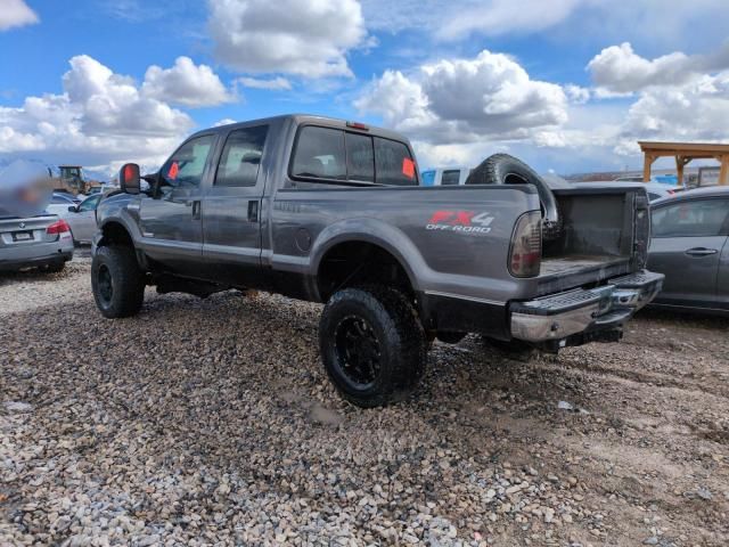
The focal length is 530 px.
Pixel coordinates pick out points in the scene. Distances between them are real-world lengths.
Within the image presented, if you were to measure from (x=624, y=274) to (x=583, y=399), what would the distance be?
0.91m

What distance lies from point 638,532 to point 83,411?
3.26m

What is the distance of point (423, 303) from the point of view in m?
3.06

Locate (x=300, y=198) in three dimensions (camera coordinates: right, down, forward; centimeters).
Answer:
(-45, -53, 373)

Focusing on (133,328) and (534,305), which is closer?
(534,305)

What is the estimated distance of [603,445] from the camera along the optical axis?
9.96 ft

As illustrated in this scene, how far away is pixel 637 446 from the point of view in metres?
3.01

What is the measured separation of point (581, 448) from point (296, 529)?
1675mm

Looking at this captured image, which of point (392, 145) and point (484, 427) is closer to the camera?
point (484, 427)

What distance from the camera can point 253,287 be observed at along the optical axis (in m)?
4.37

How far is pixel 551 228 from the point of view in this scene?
3.70m

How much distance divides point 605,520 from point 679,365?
2.46 metres

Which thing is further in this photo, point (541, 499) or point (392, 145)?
point (392, 145)

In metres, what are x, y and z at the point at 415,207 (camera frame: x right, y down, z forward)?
(0.29, -0.37, 3.02)

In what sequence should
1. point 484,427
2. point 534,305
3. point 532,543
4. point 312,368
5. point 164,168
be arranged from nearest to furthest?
point 532,543 → point 534,305 → point 484,427 → point 312,368 → point 164,168

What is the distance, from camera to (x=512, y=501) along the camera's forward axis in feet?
8.24

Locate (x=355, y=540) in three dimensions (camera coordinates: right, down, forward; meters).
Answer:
(-0.04, 1.14, 2.27)

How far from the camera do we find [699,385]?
153 inches

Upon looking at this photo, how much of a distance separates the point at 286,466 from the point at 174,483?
0.56 m

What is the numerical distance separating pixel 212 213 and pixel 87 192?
3312 centimetres

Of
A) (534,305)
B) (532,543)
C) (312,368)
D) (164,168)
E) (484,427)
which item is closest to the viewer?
(532,543)

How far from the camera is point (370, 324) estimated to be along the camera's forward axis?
3229 millimetres

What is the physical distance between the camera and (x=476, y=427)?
128 inches
